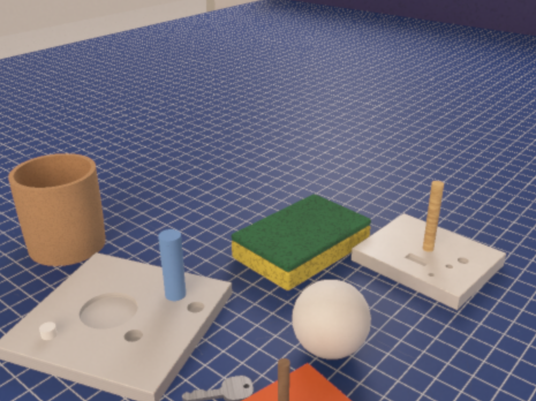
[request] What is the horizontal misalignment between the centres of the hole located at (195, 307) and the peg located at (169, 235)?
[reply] 2.3 cm
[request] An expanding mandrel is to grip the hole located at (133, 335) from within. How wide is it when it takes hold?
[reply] 1.3 cm
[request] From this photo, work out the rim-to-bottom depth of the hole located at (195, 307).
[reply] 0.5 cm
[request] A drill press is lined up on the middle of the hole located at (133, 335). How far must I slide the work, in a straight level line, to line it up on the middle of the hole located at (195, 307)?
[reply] 5.1 cm
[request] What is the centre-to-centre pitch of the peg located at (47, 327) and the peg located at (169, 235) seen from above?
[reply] 9.4 cm
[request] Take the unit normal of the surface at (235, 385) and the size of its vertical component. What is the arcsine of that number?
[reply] 90 degrees
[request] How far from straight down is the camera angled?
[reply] 61 degrees
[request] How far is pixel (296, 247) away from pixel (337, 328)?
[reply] 11.9 cm
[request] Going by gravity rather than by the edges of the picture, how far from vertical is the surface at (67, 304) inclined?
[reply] 90 degrees
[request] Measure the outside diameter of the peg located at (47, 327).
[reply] 1.1 cm
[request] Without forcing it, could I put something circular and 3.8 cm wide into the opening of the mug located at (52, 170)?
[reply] yes
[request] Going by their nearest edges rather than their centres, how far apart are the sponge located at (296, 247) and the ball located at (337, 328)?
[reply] 4.4 cm
